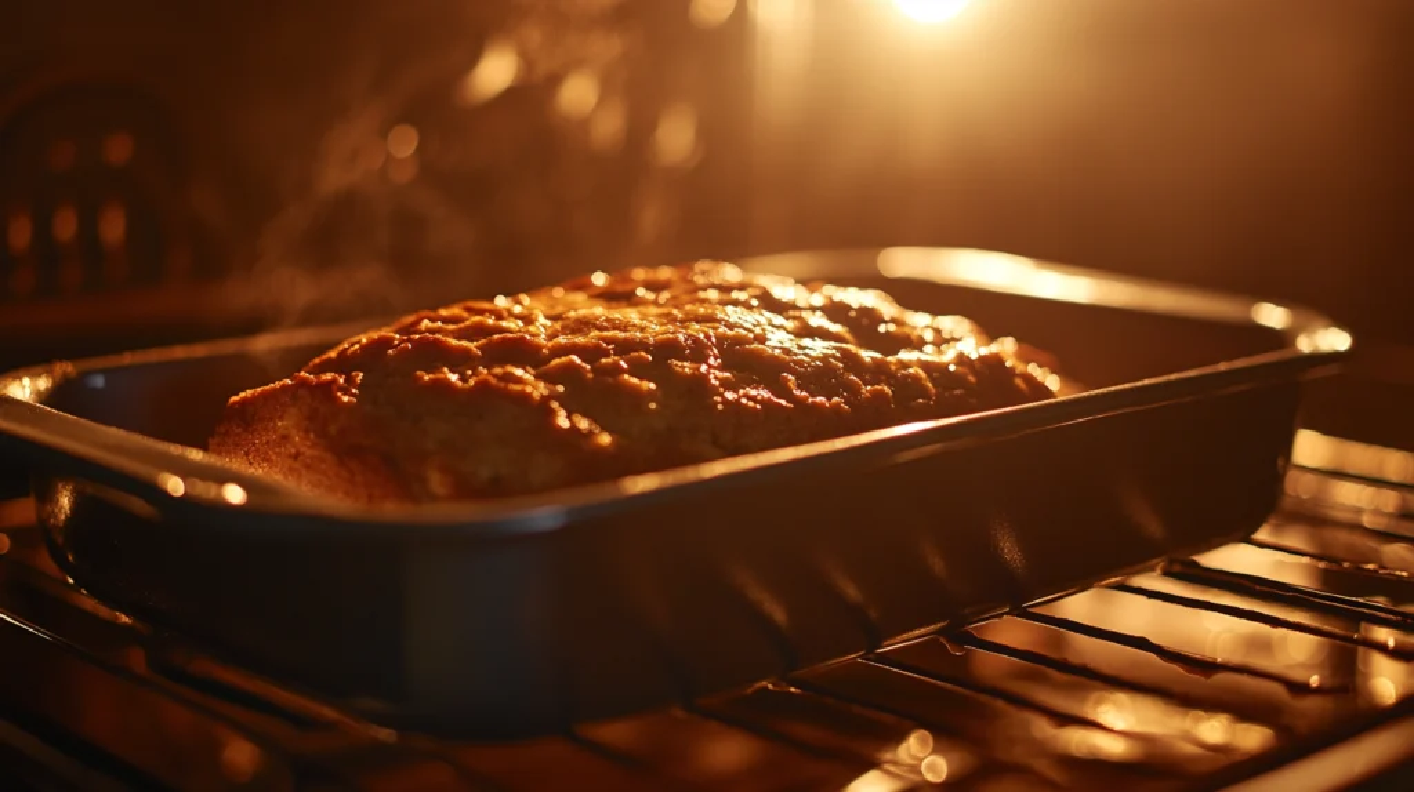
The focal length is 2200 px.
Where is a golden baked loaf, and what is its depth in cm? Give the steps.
Position in the image: (612, 385)
Edges: (217, 431), (1043, 369)
Span in the image = √((1043 - 217)² + (431 - 369)²) = 828 px
Real span ≈ 20.0 cm
Distance = focal length · real span / span in the image = 2200 · 20.0 / 828 = 53.1 cm
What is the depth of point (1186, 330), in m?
0.684
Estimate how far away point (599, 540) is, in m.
0.437
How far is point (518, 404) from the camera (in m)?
0.503
